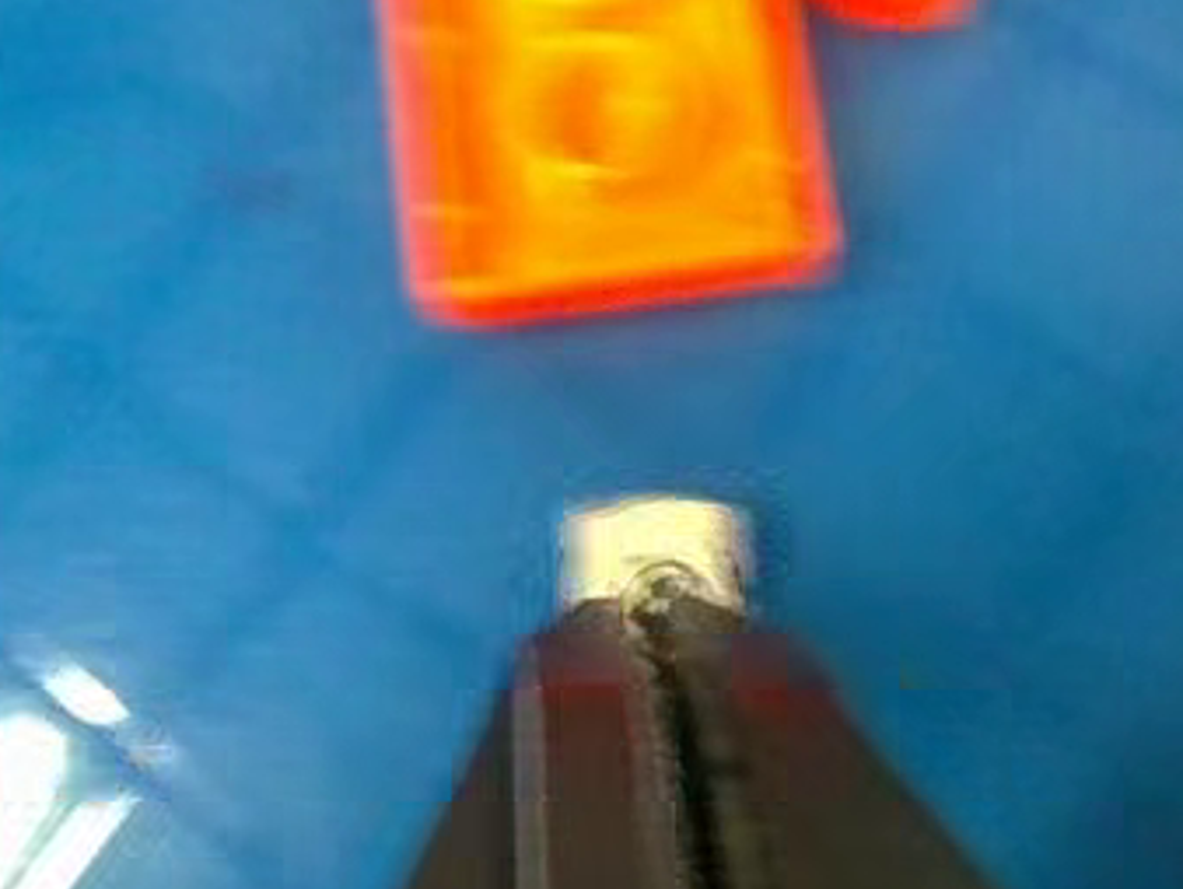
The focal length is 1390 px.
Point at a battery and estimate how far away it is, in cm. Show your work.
Location: (652, 544)
Opposite edges: (561, 553), (754, 553)
Size in pixels = 754 − 561 = 193 px
Physical size ≈ 1.7 cm
Distance = focal length × physical size / size in pixels = 1390 × 1.7 / 193 = 12.2 cm
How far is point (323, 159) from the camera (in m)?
0.13
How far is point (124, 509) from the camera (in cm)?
13.2
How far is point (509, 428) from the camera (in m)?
0.13
